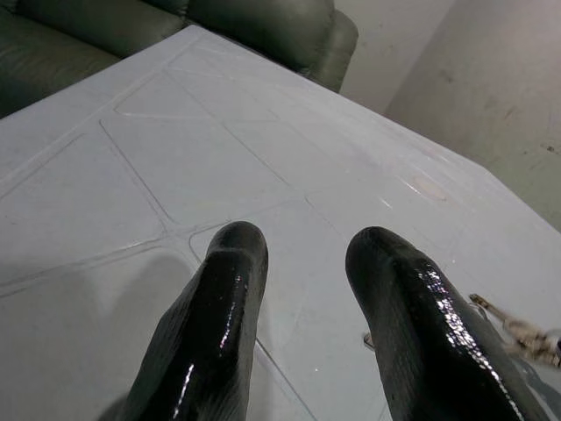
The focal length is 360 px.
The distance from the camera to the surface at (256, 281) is 8 cm.
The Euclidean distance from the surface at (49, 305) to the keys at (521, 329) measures 27 cm.
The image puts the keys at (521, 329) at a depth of 24 cm.
